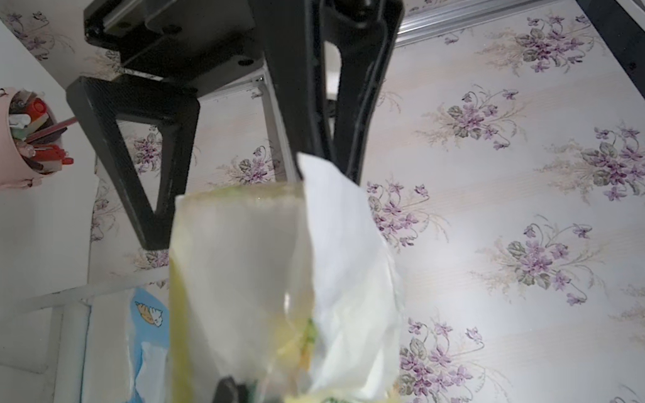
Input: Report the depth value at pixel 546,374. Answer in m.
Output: 0.643m.
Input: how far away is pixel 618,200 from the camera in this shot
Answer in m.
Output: 0.724m.
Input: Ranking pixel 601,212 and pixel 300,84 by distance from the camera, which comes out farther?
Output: Pixel 601,212.
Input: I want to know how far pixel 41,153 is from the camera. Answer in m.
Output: 0.410m.
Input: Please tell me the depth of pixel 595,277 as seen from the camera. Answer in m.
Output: 0.688m.
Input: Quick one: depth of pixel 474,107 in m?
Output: 0.792m.
